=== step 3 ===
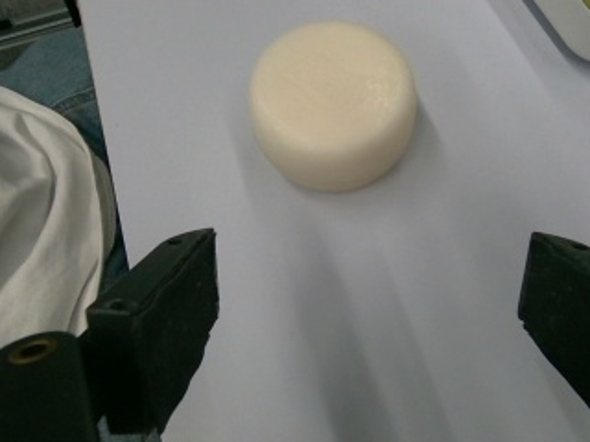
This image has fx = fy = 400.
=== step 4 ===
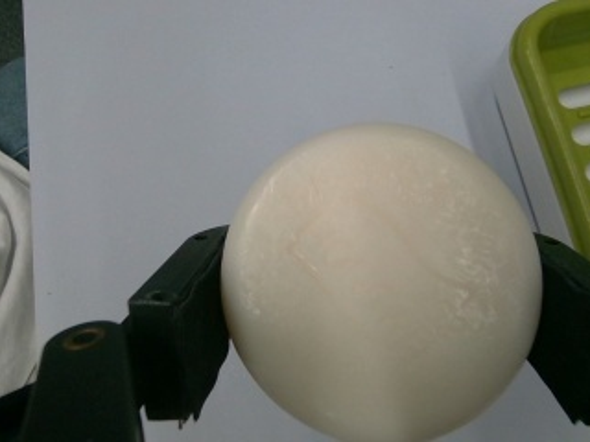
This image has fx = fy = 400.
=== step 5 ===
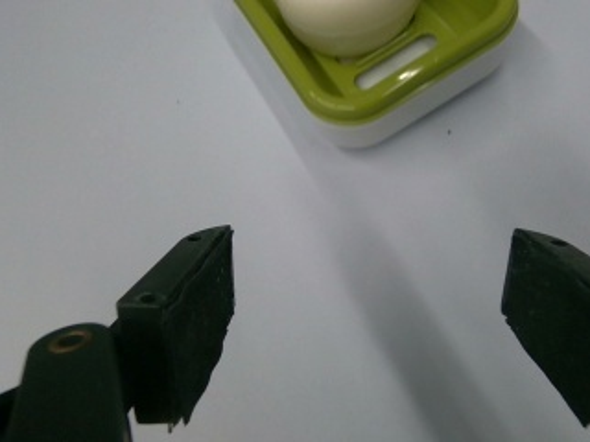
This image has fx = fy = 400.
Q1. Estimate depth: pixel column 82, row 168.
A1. roughly 220 millimetres

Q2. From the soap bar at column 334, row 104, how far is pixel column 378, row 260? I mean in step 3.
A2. roughly 62 millimetres

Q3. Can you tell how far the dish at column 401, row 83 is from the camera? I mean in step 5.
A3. roughly 144 millimetres

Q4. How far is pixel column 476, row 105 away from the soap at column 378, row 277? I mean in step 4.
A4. roughly 140 millimetres

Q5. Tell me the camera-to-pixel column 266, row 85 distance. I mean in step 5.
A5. roughly 203 millimetres

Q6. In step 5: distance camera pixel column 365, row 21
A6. roughly 158 millimetres

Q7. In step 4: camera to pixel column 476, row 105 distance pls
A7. roughly 176 millimetres

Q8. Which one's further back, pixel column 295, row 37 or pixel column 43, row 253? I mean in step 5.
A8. pixel column 43, row 253

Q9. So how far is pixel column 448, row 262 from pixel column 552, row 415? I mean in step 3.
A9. roughly 62 millimetres

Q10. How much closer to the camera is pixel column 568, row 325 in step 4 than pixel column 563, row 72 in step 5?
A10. 94 millimetres

